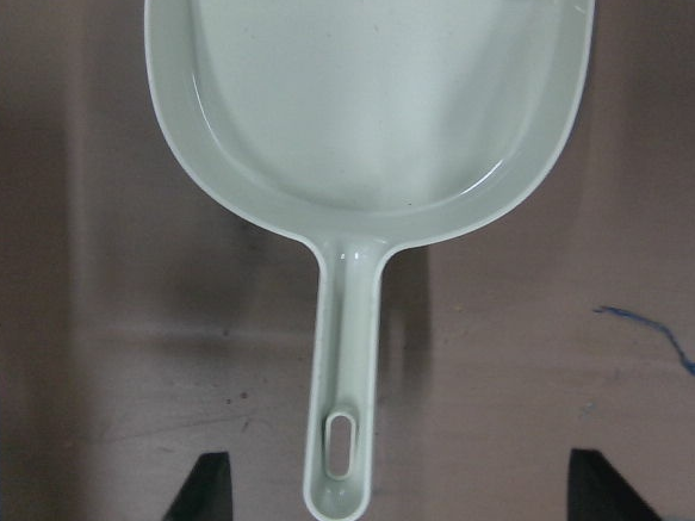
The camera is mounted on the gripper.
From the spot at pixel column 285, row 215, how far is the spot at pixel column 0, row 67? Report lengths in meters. Around 0.19 meters, point to point.
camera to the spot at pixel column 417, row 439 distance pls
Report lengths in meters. Approximately 0.34 meters.
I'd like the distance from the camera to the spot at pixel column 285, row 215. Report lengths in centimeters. Roughly 30 centimeters.
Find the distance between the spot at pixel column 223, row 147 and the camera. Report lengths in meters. 0.33 meters or so.
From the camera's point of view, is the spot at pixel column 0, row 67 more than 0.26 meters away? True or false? True
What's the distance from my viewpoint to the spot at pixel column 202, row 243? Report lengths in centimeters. Looks like 33 centimeters.
